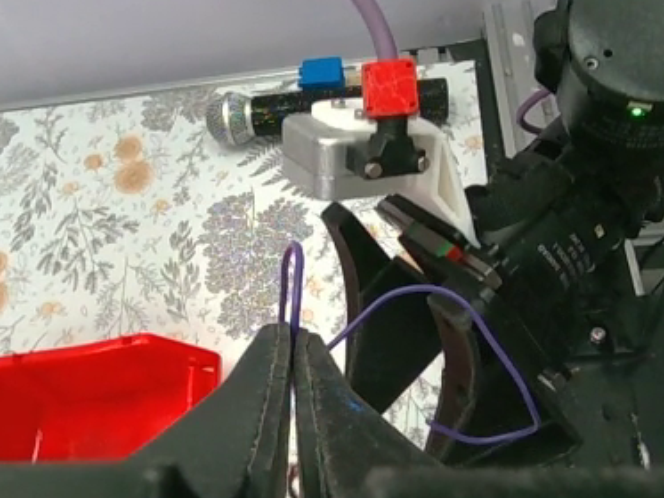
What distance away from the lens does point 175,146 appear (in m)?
0.71

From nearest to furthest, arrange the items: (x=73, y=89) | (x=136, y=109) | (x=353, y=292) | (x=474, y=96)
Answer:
(x=353, y=292)
(x=474, y=96)
(x=136, y=109)
(x=73, y=89)

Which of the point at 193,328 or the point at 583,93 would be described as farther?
the point at 193,328

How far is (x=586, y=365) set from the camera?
0.53 meters

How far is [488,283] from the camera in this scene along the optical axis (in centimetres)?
25.2

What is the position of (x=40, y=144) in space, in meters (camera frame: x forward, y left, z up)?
(0.745, 0.318, 0.113)

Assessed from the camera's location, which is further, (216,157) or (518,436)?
(216,157)

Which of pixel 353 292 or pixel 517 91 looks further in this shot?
pixel 517 91

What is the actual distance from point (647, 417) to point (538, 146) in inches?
11.48

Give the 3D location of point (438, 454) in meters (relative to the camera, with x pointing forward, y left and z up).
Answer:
(0.277, -0.042, -0.082)

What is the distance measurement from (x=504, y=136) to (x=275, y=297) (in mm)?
260

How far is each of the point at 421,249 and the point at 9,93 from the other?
72.4cm

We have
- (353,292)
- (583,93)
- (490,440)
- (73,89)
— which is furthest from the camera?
(73,89)

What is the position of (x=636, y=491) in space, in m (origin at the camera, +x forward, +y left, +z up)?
(0.034, -0.015, -0.012)

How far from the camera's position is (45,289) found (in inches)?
25.32

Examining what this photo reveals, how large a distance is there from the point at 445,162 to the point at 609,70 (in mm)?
61

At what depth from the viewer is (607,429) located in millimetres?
505

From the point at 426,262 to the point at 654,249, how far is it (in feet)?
1.21

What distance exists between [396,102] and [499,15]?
552 millimetres

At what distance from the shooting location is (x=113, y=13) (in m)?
0.72

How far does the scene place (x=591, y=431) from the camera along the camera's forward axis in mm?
506

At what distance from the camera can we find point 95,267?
0.65m

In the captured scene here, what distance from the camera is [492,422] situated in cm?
27.8
